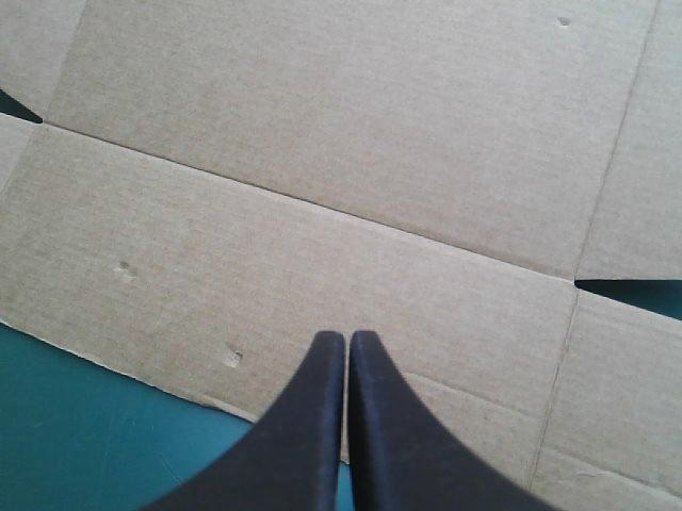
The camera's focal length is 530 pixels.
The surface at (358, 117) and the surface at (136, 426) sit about 0.19 m from each other.
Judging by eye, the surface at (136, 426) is 0.23 m from the camera.
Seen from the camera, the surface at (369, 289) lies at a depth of 0.25 m.
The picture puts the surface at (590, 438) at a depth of 0.22 m.
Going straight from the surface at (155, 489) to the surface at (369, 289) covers 0.12 m.
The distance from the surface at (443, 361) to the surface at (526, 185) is 0.10 m.
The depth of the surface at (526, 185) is 0.27 m.
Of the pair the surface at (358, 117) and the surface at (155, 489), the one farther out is the surface at (358, 117).
